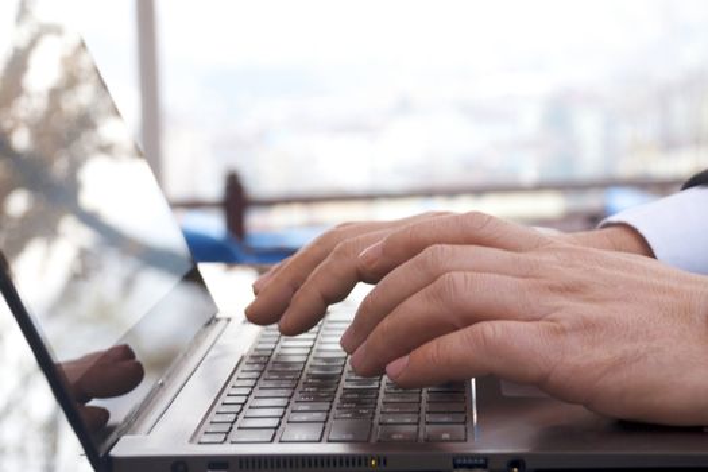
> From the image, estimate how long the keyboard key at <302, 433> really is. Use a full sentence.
The actual length of the keyboard key at <302, 433> is close to 17 mm.
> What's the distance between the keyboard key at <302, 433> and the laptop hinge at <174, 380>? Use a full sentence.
The Euclidean distance from the keyboard key at <302, 433> to the laptop hinge at <174, 380> measures 115 mm.
